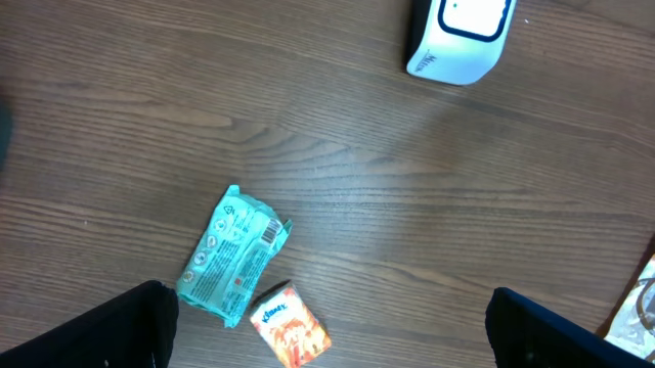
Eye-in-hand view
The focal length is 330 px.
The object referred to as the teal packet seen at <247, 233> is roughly 11.5 centimetres long.
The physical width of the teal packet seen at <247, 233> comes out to 6.9 centimetres.
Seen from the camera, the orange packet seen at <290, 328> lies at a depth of 32.8 centimetres.
